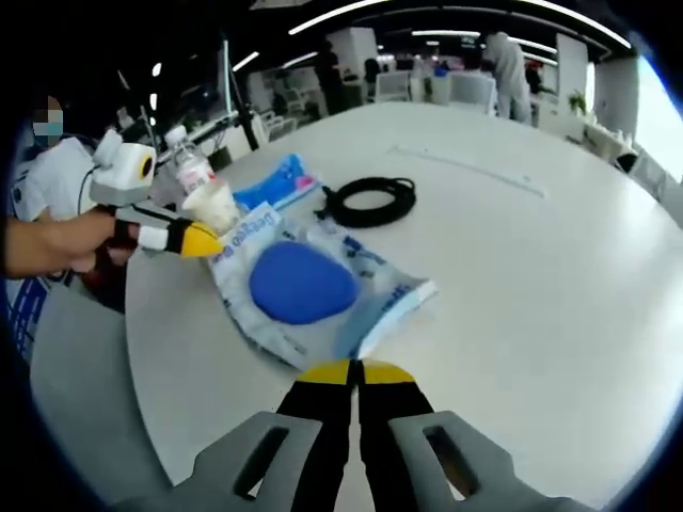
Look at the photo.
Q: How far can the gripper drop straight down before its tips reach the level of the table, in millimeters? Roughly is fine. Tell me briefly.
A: I'd estimate 27mm.
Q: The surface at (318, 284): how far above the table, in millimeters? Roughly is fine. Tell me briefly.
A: It's 17mm up.
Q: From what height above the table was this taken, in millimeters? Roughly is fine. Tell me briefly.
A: It's 159mm up.
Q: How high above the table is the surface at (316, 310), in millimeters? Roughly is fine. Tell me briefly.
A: Its height is 16mm.
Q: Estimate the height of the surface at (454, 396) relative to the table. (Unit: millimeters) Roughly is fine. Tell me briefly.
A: Its height is 0mm.
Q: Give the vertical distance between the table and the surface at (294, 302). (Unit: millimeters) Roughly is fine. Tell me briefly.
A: It's 16mm up.
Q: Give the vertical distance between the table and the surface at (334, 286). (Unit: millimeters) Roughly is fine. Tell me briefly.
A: It's 17mm up.
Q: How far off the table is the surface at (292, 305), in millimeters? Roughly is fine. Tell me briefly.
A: Its height is 16mm.
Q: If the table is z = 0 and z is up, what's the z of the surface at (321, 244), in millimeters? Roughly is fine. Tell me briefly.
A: It's 16mm up.
